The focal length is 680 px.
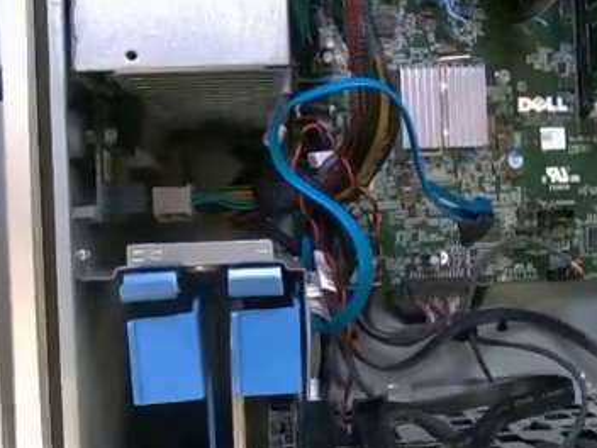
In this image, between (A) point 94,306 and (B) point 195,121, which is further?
(B) point 195,121

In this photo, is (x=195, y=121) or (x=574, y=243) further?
(x=574, y=243)

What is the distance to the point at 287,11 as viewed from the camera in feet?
0.64

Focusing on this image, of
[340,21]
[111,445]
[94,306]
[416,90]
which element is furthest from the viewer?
[416,90]

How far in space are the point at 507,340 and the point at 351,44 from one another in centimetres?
18.5

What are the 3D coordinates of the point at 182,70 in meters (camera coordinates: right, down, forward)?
(-0.034, -0.044, 0.193)

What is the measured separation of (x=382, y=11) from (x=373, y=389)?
0.20m

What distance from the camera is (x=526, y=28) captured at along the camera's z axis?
1.145ft

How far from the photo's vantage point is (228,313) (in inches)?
8.17

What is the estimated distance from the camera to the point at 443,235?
1.134 feet

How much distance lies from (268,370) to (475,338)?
16.9 centimetres

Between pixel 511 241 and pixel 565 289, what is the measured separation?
48mm

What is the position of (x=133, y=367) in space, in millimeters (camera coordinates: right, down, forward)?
(-49, 43, 199)

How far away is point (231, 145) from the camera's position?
1.096 feet

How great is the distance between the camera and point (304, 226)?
295 mm

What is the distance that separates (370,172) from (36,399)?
21.3cm

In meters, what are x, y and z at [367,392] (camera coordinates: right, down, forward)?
(0.035, 0.087, 0.349)

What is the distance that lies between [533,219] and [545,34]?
9.6cm

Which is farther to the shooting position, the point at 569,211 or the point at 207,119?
the point at 569,211

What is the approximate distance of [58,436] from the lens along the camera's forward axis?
18.8 centimetres

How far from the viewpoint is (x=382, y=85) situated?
236mm

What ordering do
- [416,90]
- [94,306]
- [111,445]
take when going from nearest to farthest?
1. [94,306]
2. [111,445]
3. [416,90]

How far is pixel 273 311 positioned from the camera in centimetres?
20.3
